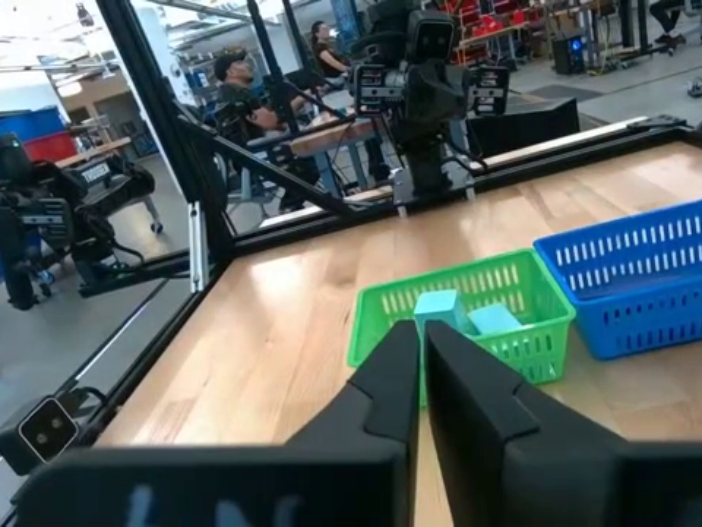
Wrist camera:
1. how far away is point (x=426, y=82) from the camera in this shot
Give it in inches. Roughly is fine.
It's 20 in away.
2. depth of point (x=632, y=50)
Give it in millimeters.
Its depth is about 5237 mm.
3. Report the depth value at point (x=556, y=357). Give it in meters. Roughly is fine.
0.30 m from the camera.
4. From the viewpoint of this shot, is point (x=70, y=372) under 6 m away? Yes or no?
yes
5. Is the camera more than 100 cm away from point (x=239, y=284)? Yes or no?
no
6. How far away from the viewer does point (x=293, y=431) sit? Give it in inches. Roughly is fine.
Around 14 in.
